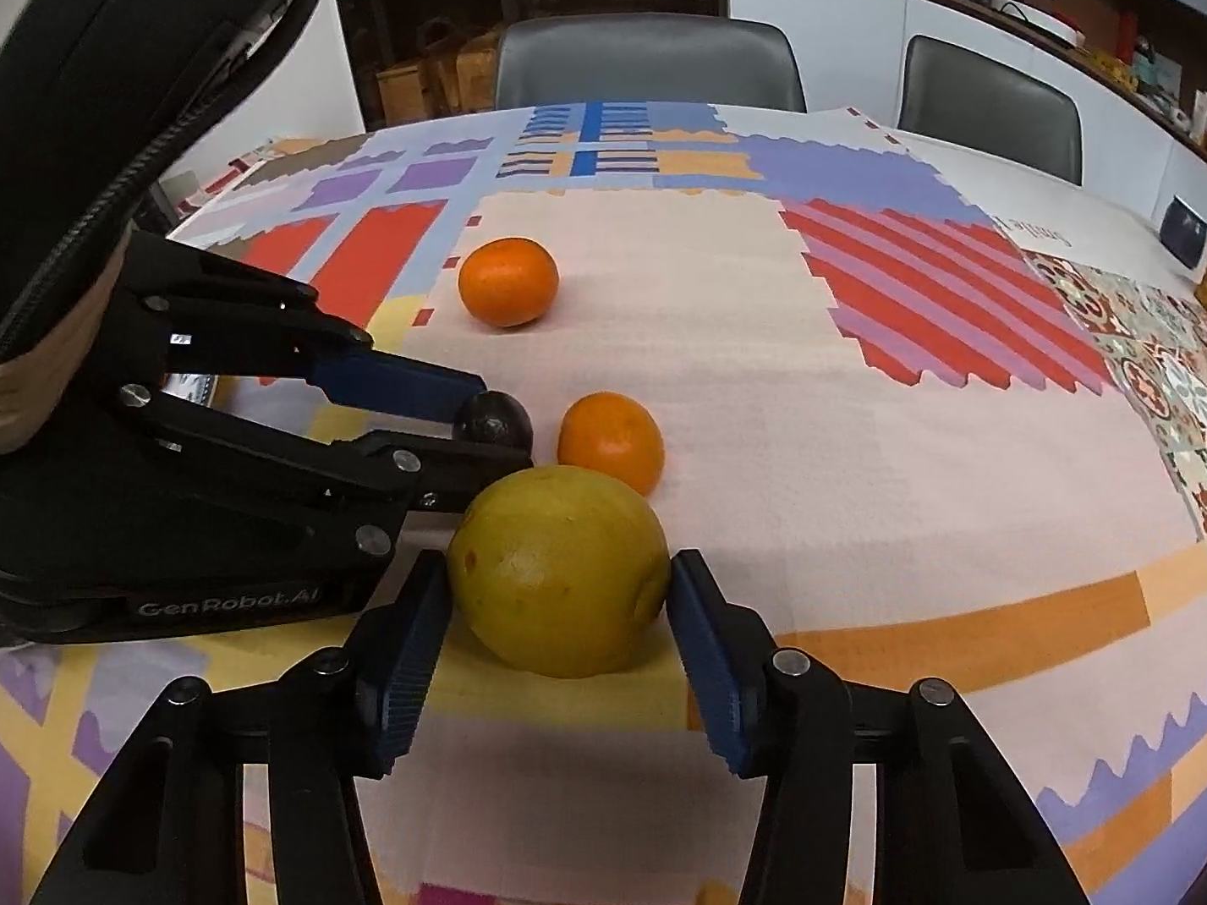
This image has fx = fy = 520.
<question>I'm curious how wide the larger orange @ x=507, y=280 is. Report lengths in inches. Just the number.</question>
<answer>1.5</answer>
